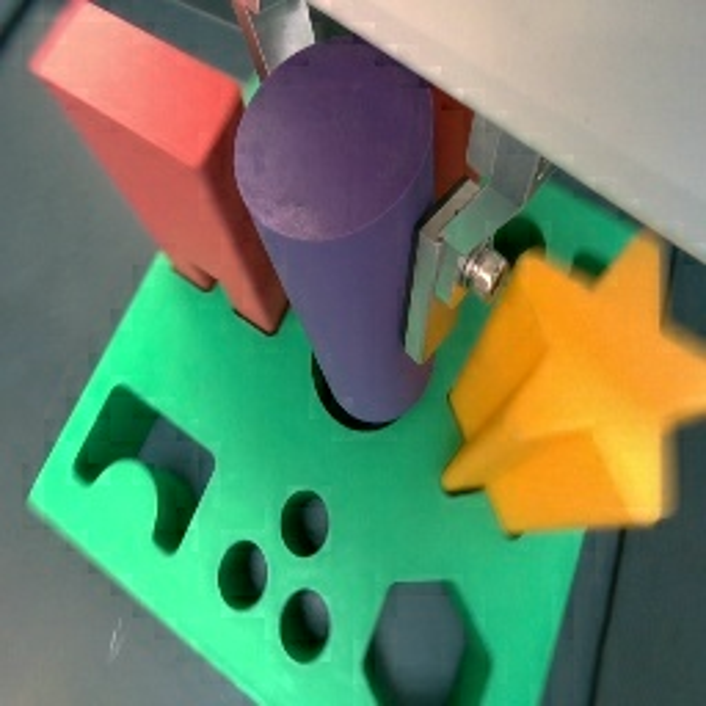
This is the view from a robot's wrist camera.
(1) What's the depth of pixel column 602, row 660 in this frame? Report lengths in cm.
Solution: 21.5 cm
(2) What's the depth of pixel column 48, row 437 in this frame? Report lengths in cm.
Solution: 25.7 cm
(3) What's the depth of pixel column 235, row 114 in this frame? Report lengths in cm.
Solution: 12.5 cm
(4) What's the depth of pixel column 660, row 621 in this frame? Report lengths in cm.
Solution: 20.9 cm
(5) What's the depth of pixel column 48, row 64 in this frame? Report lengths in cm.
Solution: 13.0 cm
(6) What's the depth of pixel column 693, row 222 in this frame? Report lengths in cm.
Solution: 6.3 cm
